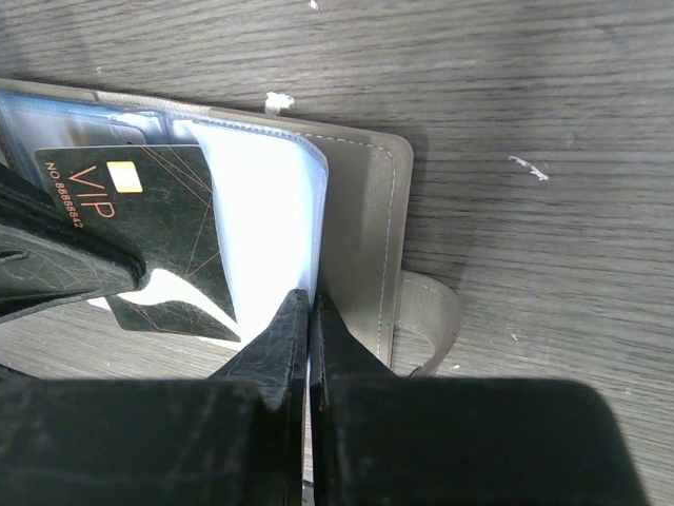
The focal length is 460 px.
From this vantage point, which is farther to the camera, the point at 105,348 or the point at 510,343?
the point at 105,348

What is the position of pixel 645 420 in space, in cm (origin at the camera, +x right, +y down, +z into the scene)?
(8.6, 4.7, 12.9)

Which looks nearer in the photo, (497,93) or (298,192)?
(497,93)

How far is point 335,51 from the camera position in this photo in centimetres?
10.8

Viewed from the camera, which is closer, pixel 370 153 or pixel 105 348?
pixel 370 153

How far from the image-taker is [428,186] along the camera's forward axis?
0.117m

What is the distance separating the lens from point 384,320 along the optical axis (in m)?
0.143

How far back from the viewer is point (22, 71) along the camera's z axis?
154 millimetres

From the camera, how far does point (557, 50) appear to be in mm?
91

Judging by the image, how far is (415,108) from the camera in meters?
0.108

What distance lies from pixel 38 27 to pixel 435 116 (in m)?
0.129

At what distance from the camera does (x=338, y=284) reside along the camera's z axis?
14.2cm

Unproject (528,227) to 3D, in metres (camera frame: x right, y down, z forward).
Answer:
(0.046, -0.006, 0.112)

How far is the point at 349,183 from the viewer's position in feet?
0.405

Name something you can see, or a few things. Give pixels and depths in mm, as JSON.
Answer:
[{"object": "black VIP credit card", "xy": [159, 206], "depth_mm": 146}]

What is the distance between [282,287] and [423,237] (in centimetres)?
5.3

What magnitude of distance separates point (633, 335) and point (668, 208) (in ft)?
0.118

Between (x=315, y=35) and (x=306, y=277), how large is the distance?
0.070 meters
